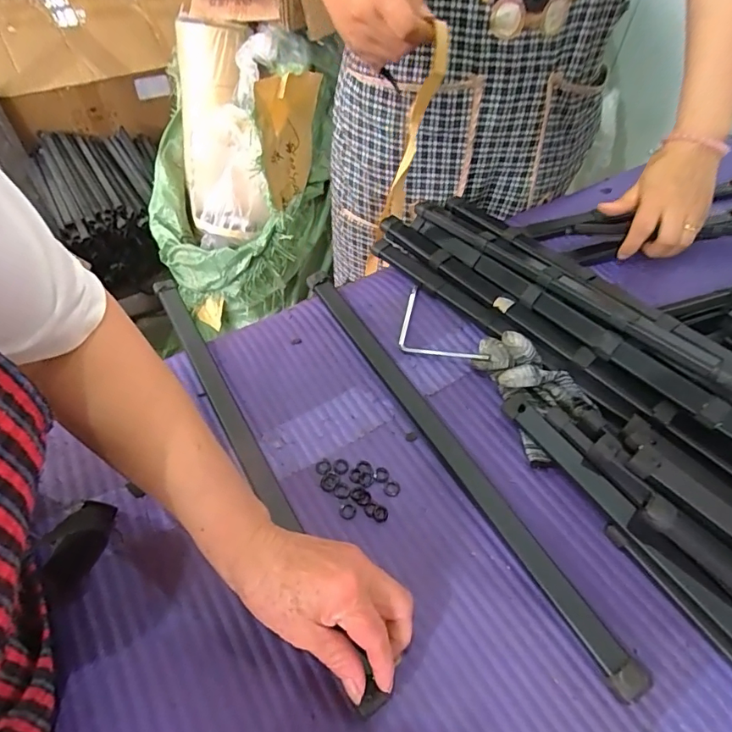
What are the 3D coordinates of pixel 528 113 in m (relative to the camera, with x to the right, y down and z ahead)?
(0.192, -0.299, 0.560)

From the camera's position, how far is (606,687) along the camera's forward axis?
12.32 inches

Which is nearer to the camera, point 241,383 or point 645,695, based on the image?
point 645,695

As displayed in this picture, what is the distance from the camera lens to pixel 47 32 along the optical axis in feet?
4.830

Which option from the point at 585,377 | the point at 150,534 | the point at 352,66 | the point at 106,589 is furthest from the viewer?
the point at 352,66

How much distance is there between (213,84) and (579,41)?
2.715 feet

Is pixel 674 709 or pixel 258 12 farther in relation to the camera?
pixel 258 12

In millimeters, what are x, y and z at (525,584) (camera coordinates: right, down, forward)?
(119, 162, 353)

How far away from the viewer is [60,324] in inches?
10.31

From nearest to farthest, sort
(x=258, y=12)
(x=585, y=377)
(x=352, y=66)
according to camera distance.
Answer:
(x=585, y=377) < (x=352, y=66) < (x=258, y=12)

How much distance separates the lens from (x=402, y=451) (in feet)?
1.378

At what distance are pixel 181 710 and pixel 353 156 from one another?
0.615 meters

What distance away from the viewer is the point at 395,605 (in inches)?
11.50

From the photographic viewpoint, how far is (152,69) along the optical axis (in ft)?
5.028

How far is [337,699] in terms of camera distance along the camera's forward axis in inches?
11.92

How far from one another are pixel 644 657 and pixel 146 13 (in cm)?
201.3

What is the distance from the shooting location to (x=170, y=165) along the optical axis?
48.00 inches

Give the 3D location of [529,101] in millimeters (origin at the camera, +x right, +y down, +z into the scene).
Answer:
(189, -308, 550)

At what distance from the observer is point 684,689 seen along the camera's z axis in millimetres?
312

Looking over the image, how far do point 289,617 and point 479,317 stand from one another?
0.331 metres

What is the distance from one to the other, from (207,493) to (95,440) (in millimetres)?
77

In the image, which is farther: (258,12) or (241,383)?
(258,12)

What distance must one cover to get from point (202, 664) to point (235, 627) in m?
0.028
